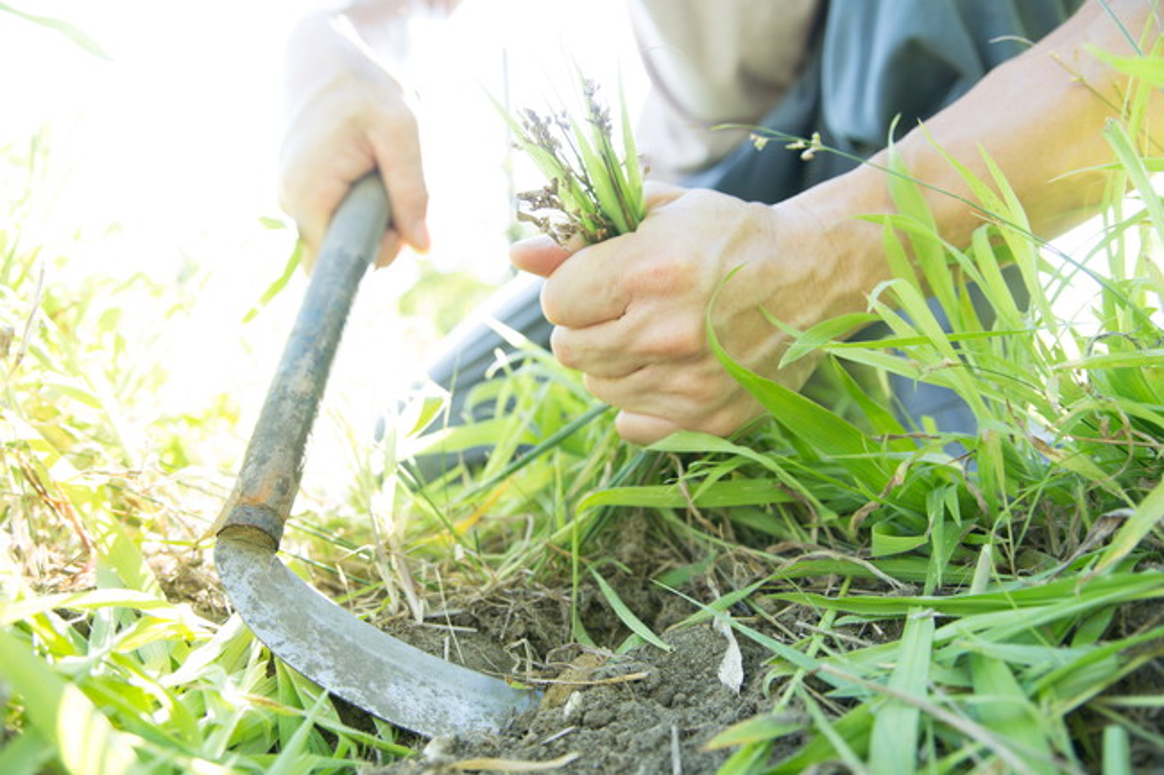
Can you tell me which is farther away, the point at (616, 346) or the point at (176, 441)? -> the point at (176, 441)
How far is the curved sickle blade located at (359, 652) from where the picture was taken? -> 39 cm
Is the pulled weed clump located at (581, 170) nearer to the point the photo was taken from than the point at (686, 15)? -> yes
